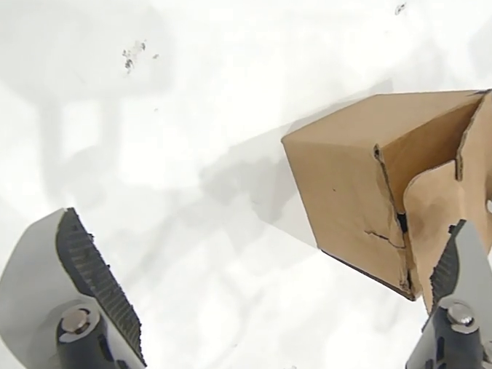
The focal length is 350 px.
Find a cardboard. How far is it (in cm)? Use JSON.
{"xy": [388, 170], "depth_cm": 14.2}
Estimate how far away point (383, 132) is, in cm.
15.5
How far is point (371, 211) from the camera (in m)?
0.162
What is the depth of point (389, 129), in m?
0.156
